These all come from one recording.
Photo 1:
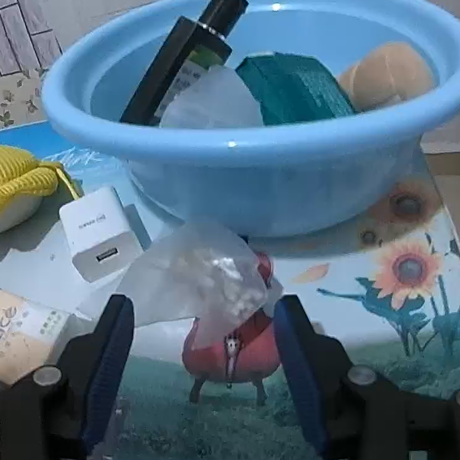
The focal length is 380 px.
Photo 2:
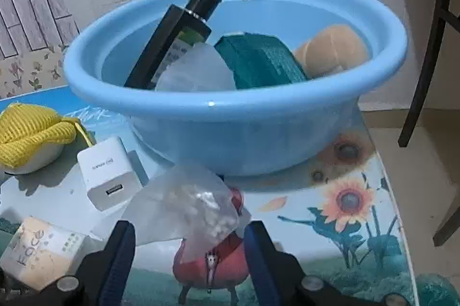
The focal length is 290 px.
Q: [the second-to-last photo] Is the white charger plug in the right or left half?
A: left
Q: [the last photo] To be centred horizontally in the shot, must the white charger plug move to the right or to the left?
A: right
